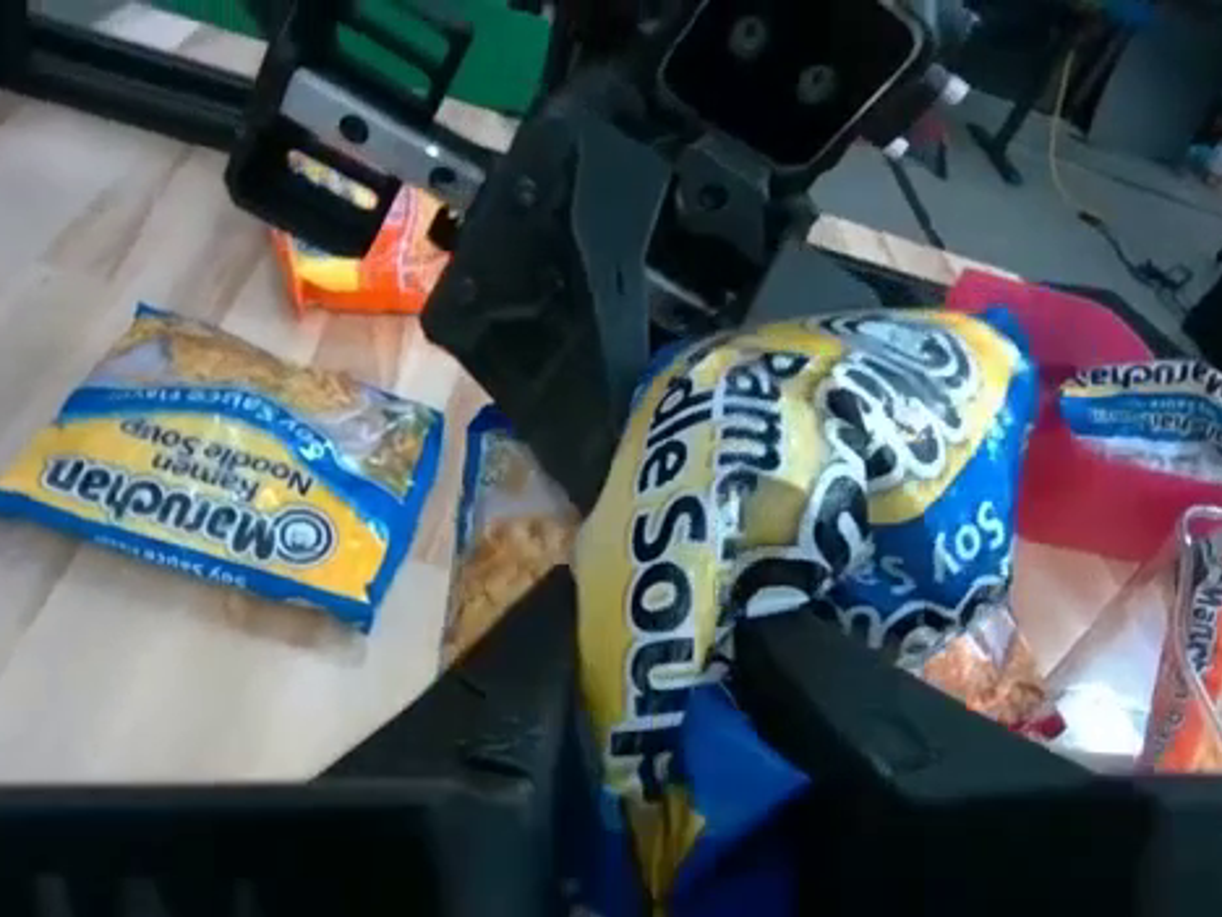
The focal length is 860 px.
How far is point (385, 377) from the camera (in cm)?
40.5
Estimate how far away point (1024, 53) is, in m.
4.164
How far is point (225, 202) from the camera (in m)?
0.476
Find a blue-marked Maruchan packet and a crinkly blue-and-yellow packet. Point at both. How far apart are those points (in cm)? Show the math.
Blue-marked Maruchan packet: at (1160, 416), depth ≈ 43.1 cm
Crinkly blue-and-yellow packet: at (228, 461), depth ≈ 29.7 cm
Difference across the image ≈ 41.9 cm
Depth difference = 43.1 − 29.7 = 13.4 cm
Distance = √(difference across the image² + depth difference²) = √(41.9² + 13.4²) = 44.0 cm
